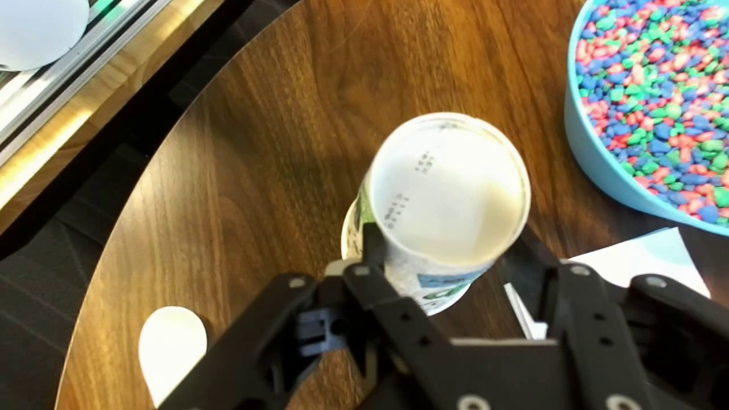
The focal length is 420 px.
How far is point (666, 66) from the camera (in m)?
0.265
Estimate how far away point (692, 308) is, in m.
0.105
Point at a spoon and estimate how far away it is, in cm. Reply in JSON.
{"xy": [172, 348], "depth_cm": 23.5}
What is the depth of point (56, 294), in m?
1.245
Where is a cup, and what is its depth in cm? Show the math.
Pixel: (449, 194)
Opposite edges: (373, 161), (504, 250)
Size in pixels = √((504 − 373)² + (250 − 161)²) = 158 px
Physical size ≈ 5.8 cm
Distance = focal length × physical size / size in pixels = 420 × 5.8 / 158 = 15.4 cm
